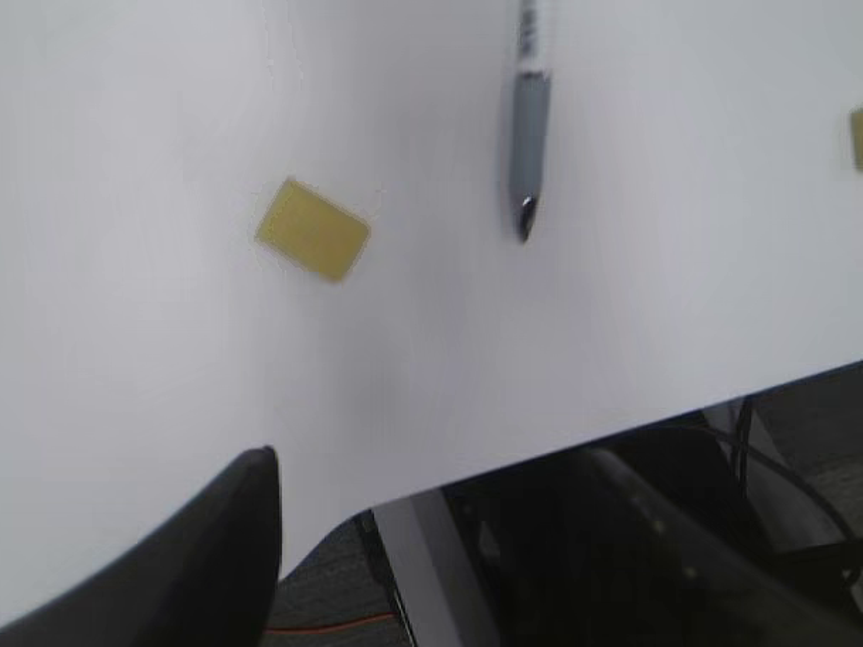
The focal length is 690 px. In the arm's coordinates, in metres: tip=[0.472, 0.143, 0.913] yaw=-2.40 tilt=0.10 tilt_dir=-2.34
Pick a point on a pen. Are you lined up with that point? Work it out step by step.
Pen: pixel (533, 57)
Where the gripper would land: (383, 280)
Gap right in the picture ≈ 0.046 m
Gap up in the picture ≈ 0.074 m
Picture right, in the arm's axes = (cos(yaw), sin(yaw)) = (cos(-2.40), sin(-2.40)) = (-0.737, -0.675)
Picture up, in the arm's axes = (-sin(yaw), cos(yaw)) = (0.675, -0.737)
Move = gap right × picture right + gap up × picture up = 0.046 × (-0.737, -0.675) + 0.074 × (0.675, -0.737) = (0.016, -0.086) m
Target = tip + move = (0.472, 0.143) + (0.016, -0.086) = (0.488, 0.057) m
Distance to move = √(0.016² + (-0.086)²) = 0.087 m
Lined up (within 0.02 m)? 0.087 ≥ 0.02, so no
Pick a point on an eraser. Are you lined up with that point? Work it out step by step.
Eraser: pixel (303, 227)
Where the gripper would land: (383, 280)
Gap right in the picture ≈ -0.026 m
Gap up in the picture ≈ 0.023 m
Picture right, in the arm's axes = (cos(yaw), sin(yaw)) = (cos(-2.40), sin(-2.40)) = (-0.737, -0.675)
Picture up, in the arm's axes = (-sin(yaw), cos(yaw)) = (0.675, -0.737)
Move = gap right × picture right + gap up × picture up = -0.026 × (-0.737, -0.675) + 0.023 × (0.675, -0.737) = (0.035, 0.001) m
Target = tip + move = (0.472, 0.143) + (0.035, 0.001) = (0.507, 0.144) m
Distance to move = √(0.035² + 0.001²) = 0.035 m
Lined up (within 0.02 m)? 0.035 ≥ 0.02, so no
